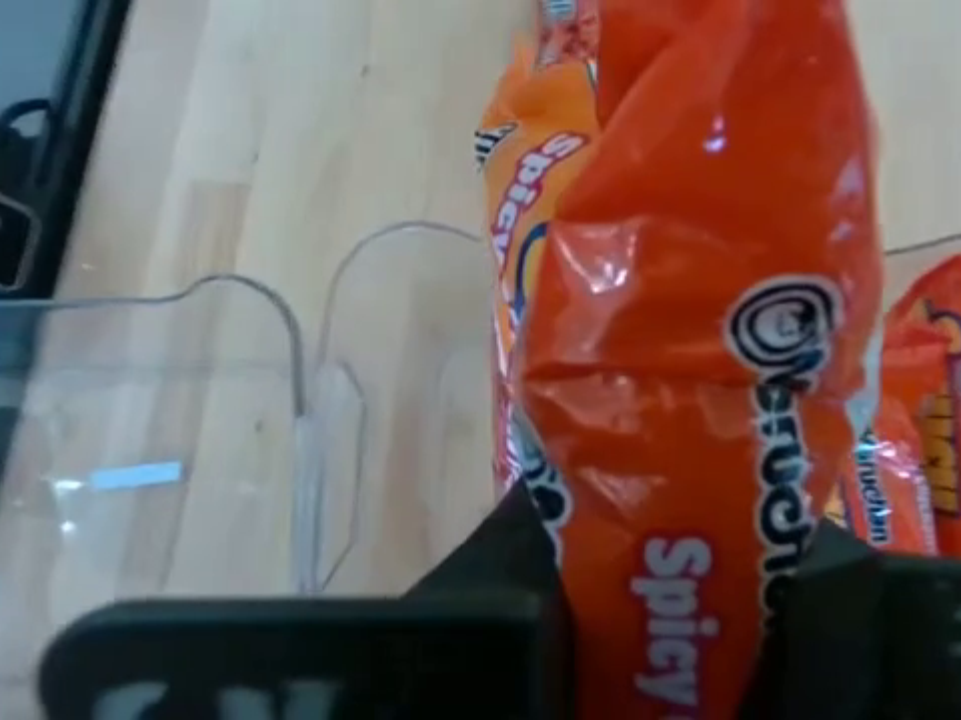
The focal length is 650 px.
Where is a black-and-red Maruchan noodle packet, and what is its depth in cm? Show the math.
Position in the image: (699, 349)
Endpoints: (515, 360), (877, 360)
Size in the image = 877 - 515 = 362 px
Actual size ≈ 3.7 cm
Depth = focal length · actual size / size in the image = 650 · 3.7 / 362 = 6.6 cm
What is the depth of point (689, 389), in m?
0.061
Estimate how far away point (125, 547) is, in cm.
29.4
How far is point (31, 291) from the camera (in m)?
0.320
